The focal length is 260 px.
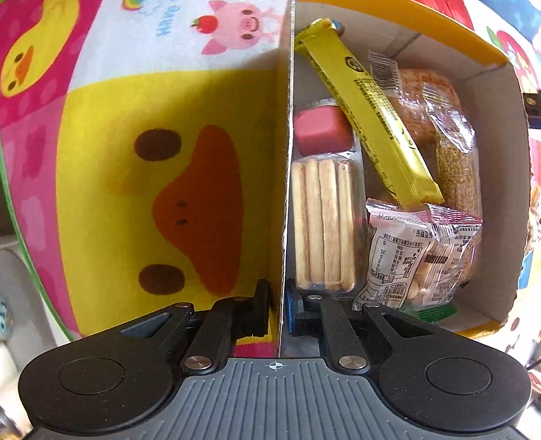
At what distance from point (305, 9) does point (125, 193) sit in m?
0.153

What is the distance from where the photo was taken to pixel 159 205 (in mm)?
151

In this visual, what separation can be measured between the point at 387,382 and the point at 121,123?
0.611ft

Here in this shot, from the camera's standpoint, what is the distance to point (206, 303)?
160 mm

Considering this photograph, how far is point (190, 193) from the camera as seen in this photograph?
0.501ft

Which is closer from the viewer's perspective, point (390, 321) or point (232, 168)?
point (390, 321)

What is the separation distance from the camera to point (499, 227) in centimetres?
13.3

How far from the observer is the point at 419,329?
0.224 ft

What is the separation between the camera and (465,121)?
0.127m

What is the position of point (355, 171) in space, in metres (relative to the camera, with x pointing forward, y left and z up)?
(0.119, -0.040, 0.023)

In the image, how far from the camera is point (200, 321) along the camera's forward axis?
84 mm

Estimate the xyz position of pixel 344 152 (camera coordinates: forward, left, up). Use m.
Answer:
(0.122, -0.036, 0.033)

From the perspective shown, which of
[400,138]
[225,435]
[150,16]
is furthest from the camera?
[150,16]

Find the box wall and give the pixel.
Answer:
(286, 149)

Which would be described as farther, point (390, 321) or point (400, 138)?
point (400, 138)

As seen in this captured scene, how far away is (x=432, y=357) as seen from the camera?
53mm

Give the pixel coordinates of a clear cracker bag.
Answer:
(414,257)

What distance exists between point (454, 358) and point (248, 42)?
7.75 inches

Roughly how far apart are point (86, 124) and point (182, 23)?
9.8 cm
